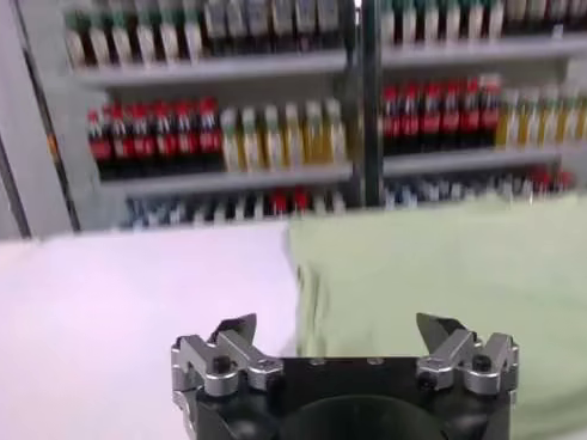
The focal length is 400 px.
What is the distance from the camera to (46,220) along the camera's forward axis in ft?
6.82

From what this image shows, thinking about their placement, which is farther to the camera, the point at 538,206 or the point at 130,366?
the point at 538,206

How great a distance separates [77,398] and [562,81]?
160.9 cm

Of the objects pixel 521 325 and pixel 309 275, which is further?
pixel 309 275

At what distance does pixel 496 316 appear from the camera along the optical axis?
12.12 inches

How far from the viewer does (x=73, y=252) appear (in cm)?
49.2

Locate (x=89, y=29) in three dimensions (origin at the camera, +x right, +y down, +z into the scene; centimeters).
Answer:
(-57.0, -53.3, 113.6)

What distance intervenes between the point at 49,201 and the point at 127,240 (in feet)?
6.05

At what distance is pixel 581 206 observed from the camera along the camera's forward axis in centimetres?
45.2

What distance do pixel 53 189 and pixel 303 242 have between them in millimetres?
1986

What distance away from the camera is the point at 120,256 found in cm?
47.2

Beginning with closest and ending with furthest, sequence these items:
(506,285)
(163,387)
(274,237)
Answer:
1. (163,387)
2. (506,285)
3. (274,237)

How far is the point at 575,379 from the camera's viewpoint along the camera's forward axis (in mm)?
241

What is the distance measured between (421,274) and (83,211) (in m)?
1.37

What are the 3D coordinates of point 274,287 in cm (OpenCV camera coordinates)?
(-1.8, 6.5, 37.9)

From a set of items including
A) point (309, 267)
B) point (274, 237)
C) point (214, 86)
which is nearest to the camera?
point (309, 267)

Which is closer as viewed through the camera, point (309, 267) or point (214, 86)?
point (309, 267)

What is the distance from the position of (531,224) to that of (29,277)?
1.855 ft

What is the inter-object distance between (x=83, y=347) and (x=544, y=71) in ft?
5.01

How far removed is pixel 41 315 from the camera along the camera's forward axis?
38.5 centimetres

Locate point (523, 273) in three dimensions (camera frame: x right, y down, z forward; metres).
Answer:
(0.213, 0.049, 0.352)

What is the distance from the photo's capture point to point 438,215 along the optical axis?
1.525 feet

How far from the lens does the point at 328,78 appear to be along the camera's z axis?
1280mm
